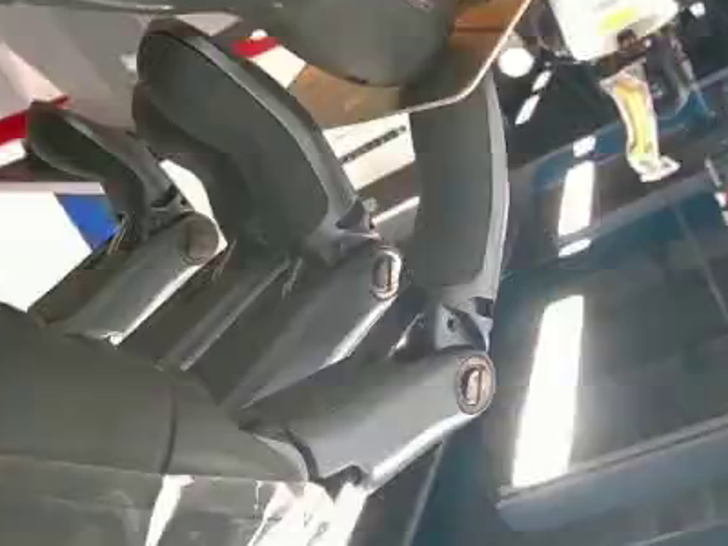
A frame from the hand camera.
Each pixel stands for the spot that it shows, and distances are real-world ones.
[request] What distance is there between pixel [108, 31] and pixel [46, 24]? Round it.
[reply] About 10 cm
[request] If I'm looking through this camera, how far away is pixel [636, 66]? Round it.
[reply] About 190 cm
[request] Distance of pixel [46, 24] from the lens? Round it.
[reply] About 125 cm
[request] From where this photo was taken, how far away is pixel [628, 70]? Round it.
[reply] About 188 cm
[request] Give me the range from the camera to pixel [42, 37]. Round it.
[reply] About 126 cm
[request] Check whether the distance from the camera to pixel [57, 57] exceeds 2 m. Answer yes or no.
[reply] No
